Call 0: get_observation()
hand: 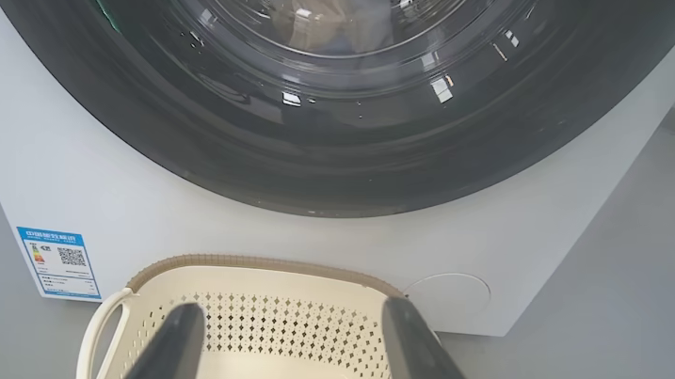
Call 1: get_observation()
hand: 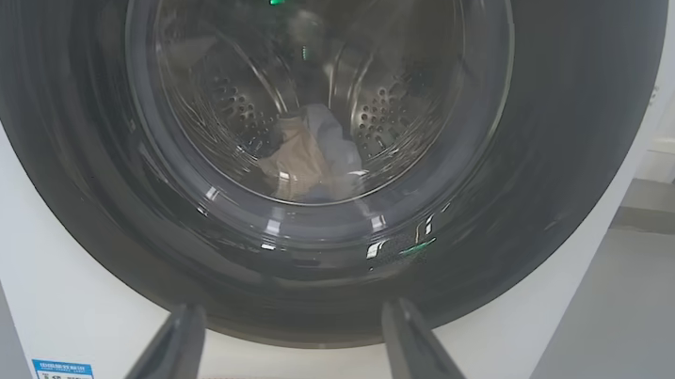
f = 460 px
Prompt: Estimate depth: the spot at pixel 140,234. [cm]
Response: 36.8cm

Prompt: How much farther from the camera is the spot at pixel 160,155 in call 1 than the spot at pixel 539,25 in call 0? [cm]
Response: 6.4cm

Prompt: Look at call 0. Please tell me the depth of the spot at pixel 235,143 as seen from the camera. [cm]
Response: 34.5cm

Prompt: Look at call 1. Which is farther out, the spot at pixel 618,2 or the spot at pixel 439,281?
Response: the spot at pixel 439,281

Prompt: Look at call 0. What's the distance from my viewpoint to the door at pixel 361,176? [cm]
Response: 35.4cm

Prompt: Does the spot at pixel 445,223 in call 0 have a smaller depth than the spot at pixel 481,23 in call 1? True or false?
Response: false

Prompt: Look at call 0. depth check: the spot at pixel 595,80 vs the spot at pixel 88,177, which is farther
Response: the spot at pixel 88,177

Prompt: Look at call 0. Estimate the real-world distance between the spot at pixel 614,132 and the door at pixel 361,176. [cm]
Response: 20.7cm

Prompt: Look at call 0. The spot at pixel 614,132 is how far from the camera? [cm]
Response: 38.5cm

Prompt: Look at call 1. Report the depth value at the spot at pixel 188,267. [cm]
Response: 38.1cm

